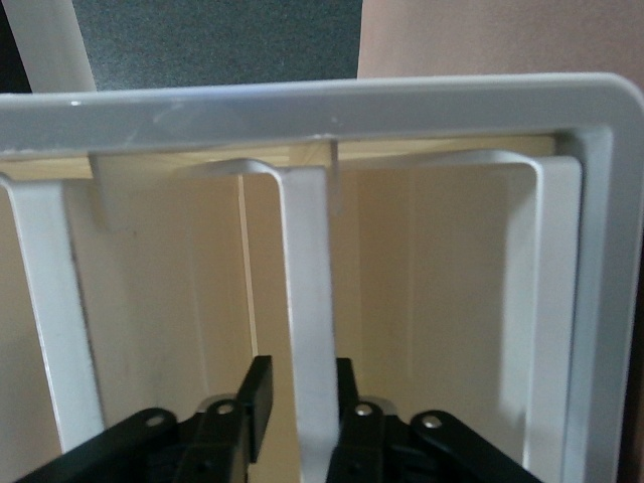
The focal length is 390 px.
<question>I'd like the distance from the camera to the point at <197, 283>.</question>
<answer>Around 188 millimeters.</answer>
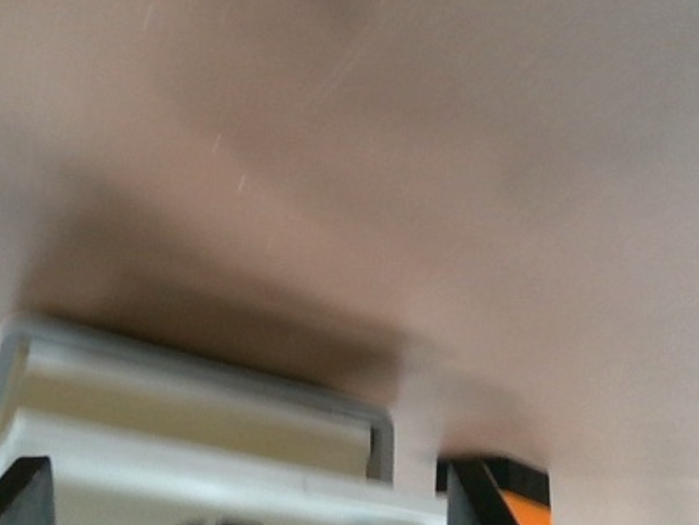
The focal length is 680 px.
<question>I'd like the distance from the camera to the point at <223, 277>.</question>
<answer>Around 338 millimeters.</answer>
